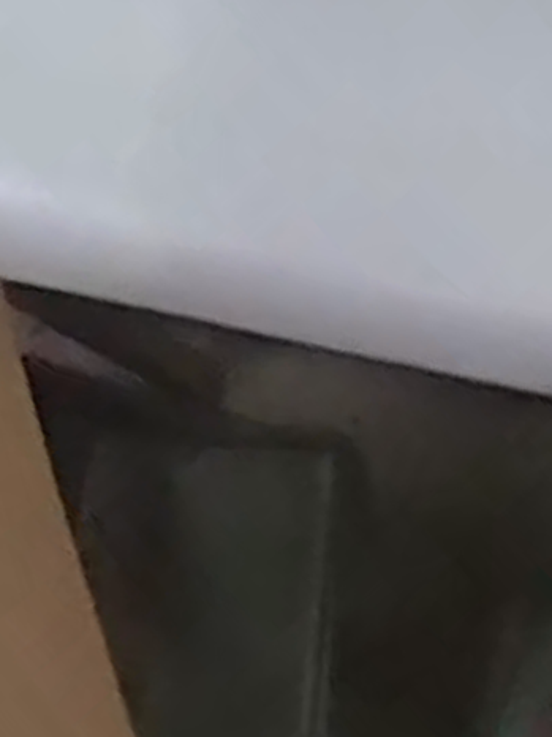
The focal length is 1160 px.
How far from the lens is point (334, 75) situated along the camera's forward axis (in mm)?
378

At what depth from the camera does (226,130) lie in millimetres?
380

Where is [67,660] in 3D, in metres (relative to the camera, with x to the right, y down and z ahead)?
(-0.089, 0.126, 0.529)

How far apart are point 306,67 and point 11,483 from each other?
0.858 feet

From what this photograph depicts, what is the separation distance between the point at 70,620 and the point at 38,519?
0.158ft

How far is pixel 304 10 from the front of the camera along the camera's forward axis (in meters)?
0.38

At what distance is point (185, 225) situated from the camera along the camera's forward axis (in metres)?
0.38

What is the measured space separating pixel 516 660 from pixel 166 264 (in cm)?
64.0

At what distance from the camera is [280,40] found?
38.1 cm

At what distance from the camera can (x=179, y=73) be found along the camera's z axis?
383mm

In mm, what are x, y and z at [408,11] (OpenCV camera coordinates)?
(44, -118, 376)

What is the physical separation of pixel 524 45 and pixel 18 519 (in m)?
0.32

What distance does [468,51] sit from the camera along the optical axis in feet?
1.23

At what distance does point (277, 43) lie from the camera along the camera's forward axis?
1.250ft

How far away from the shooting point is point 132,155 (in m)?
0.38

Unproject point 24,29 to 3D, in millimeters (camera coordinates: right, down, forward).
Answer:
(-83, -113, 394)
